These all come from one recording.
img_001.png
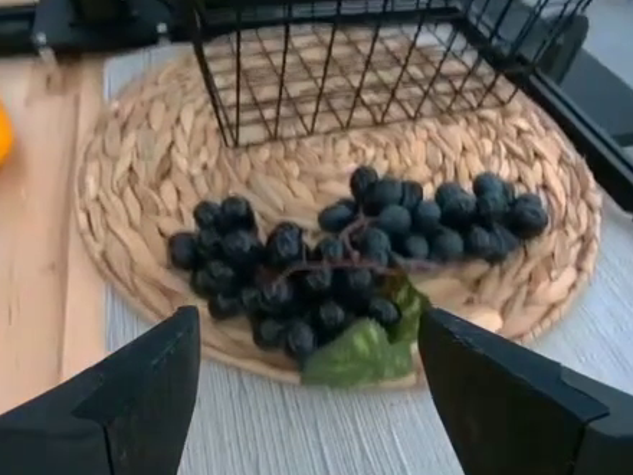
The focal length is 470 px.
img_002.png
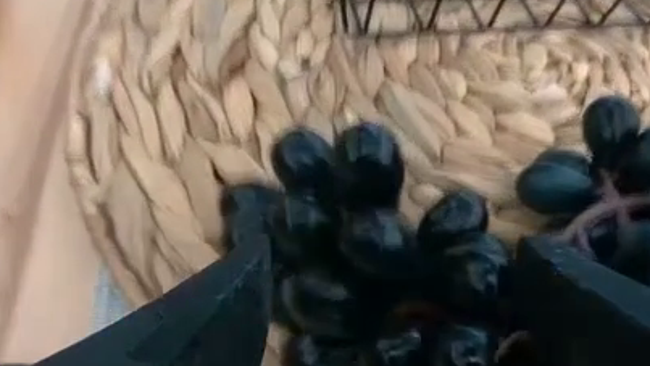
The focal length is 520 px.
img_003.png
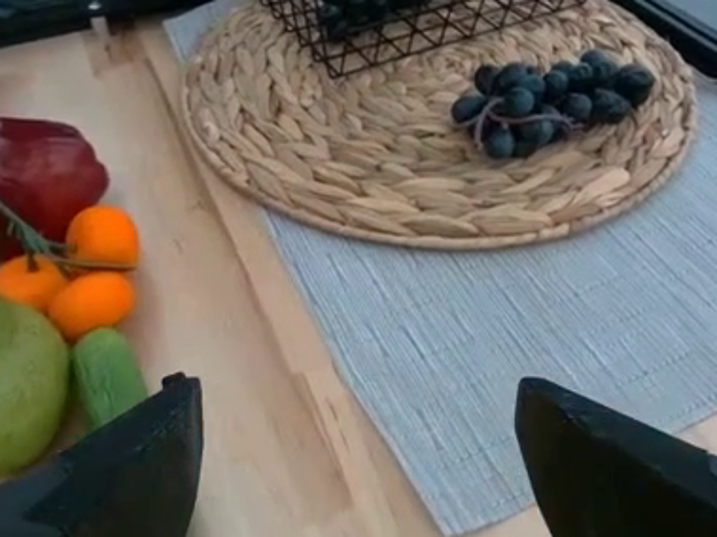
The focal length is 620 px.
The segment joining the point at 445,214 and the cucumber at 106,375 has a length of 8.2 in.
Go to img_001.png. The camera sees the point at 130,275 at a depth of 10.4 in.
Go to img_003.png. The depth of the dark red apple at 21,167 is 12.1 in.
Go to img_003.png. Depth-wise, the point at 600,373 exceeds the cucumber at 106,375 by 2.0 in.
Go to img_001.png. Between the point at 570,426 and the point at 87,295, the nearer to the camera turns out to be the point at 570,426.
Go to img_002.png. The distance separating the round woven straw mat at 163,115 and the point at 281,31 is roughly 2.6 in.
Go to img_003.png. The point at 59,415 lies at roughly 10.2 in from the camera.
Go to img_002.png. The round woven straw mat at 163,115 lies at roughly 7.7 in from the camera.
